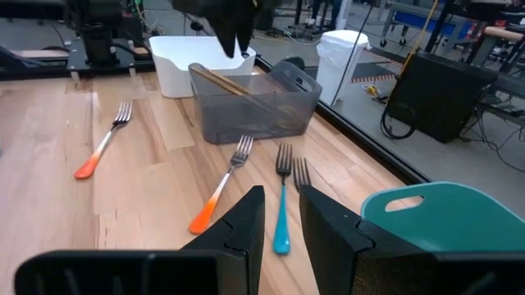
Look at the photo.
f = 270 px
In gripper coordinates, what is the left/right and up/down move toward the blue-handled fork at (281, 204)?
To line the gripper up with the blue-handled fork at (281, 204) in its own frame, it should move 14 millimeters right and 119 millimeters down.
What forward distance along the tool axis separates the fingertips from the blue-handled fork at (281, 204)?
180 millimeters ahead.
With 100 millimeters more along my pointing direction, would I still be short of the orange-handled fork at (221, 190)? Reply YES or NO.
YES
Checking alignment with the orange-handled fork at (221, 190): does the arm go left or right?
Left, no doubt.
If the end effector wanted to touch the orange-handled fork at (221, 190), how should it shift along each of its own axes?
Move 60 millimeters left, 108 millimeters down and 194 millimeters forward.
